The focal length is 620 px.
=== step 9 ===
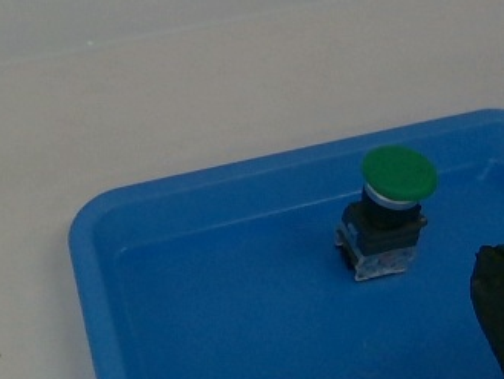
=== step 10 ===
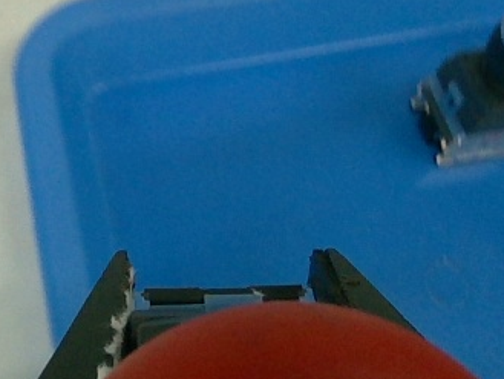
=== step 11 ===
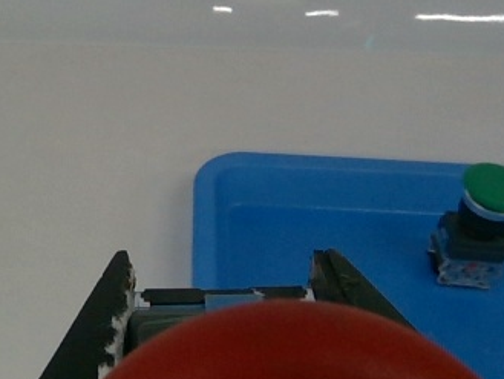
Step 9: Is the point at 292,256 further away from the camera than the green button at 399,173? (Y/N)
Y
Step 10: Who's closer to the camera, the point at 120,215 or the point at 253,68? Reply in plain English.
The point at 120,215 is nearer.
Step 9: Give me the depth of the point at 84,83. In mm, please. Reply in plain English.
489mm from the camera.
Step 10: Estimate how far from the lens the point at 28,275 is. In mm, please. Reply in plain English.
Approximately 206mm.
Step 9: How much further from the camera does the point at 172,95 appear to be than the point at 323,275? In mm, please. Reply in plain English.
Approximately 118mm.
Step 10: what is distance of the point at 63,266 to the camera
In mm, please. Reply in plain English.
Estimated at 178mm.
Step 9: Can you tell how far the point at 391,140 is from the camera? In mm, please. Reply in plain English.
I'd say 414mm.
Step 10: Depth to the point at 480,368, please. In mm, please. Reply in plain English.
222mm from the camera.
